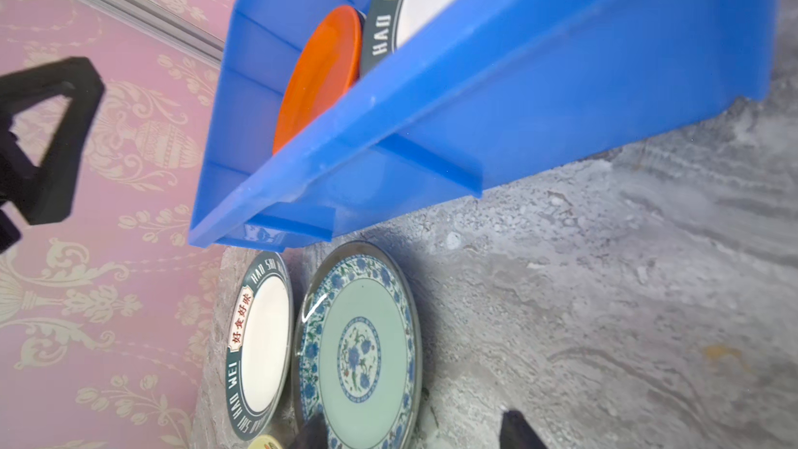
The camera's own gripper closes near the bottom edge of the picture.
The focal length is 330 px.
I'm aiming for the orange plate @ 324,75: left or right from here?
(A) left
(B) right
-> (A) left
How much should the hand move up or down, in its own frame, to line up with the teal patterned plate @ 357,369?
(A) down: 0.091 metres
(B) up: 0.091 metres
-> (A) down: 0.091 metres
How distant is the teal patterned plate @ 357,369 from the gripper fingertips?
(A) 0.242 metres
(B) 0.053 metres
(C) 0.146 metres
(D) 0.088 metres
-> (C) 0.146 metres
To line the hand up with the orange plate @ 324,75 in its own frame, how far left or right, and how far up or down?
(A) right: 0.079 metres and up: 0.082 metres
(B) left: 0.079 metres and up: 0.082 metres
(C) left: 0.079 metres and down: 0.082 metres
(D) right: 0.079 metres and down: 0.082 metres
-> (B) left: 0.079 metres and up: 0.082 metres
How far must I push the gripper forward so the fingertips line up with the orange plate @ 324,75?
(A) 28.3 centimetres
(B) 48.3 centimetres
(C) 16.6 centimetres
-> (A) 28.3 centimetres
